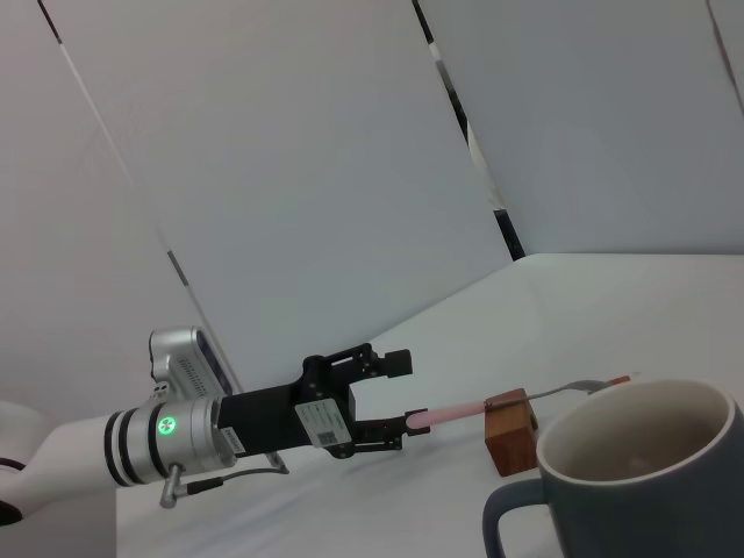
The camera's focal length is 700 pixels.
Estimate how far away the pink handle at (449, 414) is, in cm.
53.8
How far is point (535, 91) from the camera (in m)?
0.81
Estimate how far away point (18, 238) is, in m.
0.78
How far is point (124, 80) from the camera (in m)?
0.81
